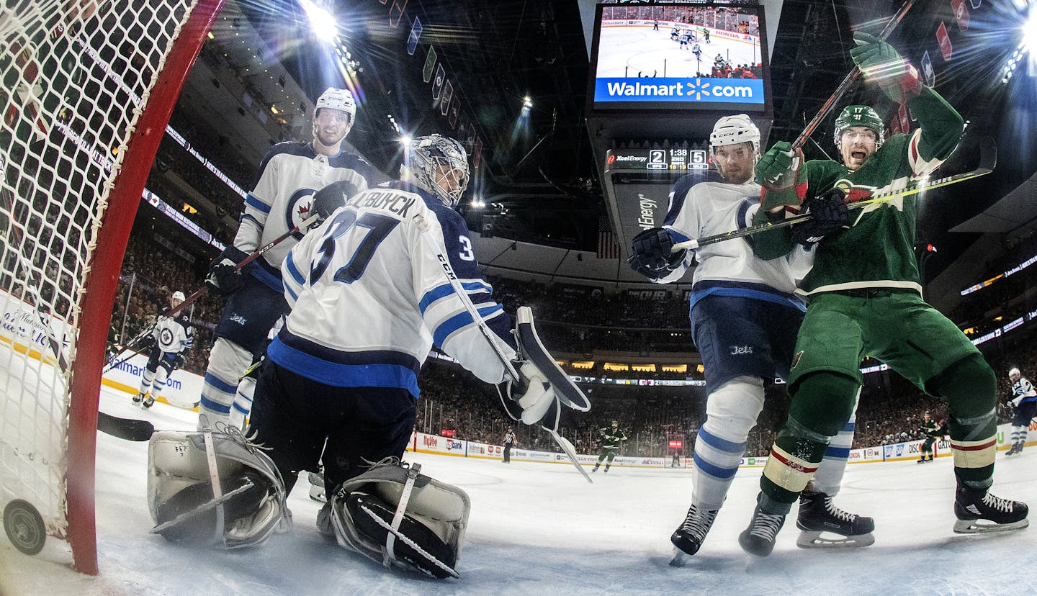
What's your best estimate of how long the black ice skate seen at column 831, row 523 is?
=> 0.29 m.
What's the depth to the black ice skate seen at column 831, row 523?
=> Depth: 2.68 m.
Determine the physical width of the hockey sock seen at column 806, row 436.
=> I'd say 0.16 m.
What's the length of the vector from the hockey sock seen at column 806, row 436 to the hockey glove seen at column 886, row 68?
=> Estimated: 1.36 m.
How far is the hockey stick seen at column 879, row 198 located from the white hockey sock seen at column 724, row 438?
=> approx 1.04 m
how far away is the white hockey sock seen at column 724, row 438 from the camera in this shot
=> About 2.62 m from the camera.
